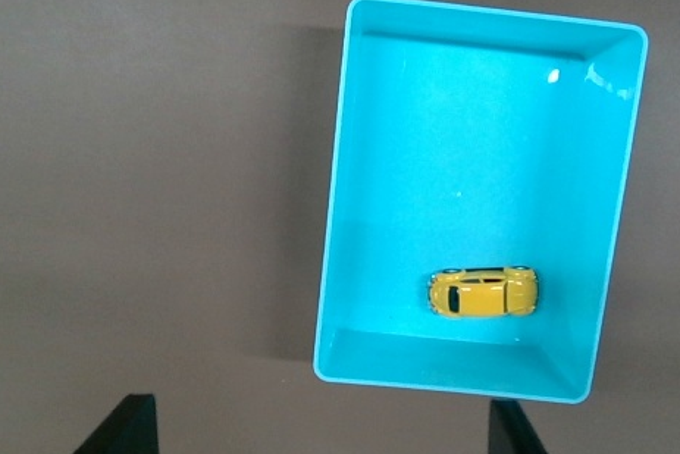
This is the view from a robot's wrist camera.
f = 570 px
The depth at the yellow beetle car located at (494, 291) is 544 mm.
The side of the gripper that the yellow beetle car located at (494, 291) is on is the right.
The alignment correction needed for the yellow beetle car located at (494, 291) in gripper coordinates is 138 mm to the right and 67 mm down.
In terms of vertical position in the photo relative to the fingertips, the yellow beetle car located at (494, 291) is further up.
